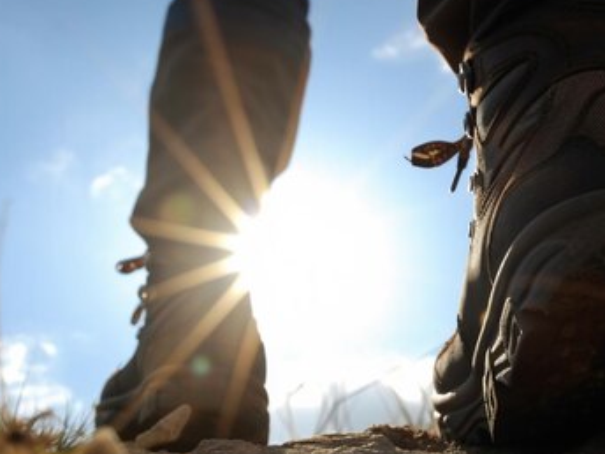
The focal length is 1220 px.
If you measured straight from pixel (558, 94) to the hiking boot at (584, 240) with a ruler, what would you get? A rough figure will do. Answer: 8 centimeters.
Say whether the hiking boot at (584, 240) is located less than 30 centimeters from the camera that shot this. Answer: No.
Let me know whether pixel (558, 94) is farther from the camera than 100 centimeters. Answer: No.
